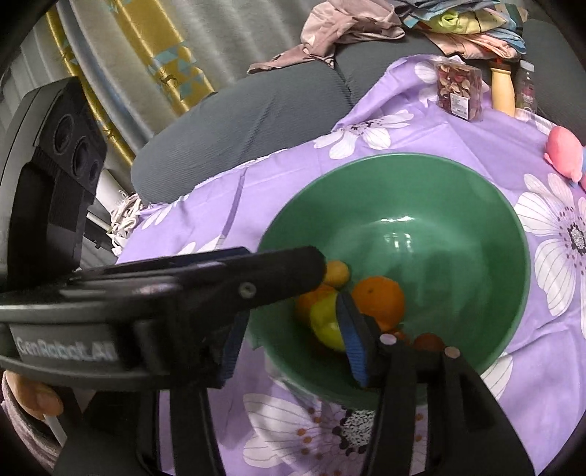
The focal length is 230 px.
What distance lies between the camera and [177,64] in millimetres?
667

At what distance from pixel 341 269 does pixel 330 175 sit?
0.090 metres

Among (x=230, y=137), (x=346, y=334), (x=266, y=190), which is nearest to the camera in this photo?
(x=346, y=334)

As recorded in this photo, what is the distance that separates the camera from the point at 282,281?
2.95 inches

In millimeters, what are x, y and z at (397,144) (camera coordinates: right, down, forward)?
(171, -157, 318)

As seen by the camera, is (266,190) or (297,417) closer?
(297,417)

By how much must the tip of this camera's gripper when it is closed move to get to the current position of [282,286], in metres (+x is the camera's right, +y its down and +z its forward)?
(-0.005, -0.021, -0.054)

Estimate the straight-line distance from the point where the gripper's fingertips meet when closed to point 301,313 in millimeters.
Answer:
53

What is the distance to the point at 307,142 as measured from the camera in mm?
472

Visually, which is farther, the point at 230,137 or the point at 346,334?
the point at 230,137

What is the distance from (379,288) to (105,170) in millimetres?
1411

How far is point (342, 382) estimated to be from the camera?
0.389ft

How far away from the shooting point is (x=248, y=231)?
0.325 meters

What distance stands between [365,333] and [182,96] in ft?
3.593

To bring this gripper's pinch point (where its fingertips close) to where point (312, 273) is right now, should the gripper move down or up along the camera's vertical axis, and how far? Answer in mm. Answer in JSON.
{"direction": "up", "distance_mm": 24}

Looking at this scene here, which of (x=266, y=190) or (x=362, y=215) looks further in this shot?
(x=266, y=190)

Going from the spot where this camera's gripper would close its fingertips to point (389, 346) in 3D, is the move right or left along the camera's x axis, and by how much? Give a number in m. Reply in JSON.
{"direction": "right", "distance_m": 0.035}

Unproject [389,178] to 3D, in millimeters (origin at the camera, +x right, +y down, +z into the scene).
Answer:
(94, -60, 201)

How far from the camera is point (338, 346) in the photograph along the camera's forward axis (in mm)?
129

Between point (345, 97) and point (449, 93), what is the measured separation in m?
0.248

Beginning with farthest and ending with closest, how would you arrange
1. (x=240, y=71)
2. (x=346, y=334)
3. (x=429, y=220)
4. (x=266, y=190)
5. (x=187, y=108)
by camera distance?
(x=187, y=108) > (x=240, y=71) > (x=266, y=190) > (x=429, y=220) > (x=346, y=334)

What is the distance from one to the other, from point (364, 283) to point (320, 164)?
270mm

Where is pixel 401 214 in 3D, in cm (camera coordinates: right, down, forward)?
(11.2, -2.6, 21.4)

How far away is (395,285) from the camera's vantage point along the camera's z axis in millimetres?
157

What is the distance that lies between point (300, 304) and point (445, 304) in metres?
0.127

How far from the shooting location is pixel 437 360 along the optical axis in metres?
0.065

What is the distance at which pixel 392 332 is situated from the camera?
148 mm
